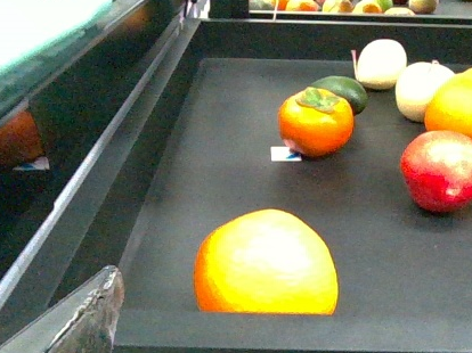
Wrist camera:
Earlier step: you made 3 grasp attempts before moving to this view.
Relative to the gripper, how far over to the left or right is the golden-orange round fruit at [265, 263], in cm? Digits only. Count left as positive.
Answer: 0.6
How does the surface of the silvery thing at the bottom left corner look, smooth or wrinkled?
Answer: Wrinkled and shiny
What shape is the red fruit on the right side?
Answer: It is roughly round.
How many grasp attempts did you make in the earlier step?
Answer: 3 attempts
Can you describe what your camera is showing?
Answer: A dark tray or bin holds several fruits and vegetables in orange, red, white and green, with more produce beyond its far edge and a wrinkled silvery thing at the bottom left.
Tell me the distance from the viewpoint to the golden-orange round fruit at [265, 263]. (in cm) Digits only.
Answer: 27.9
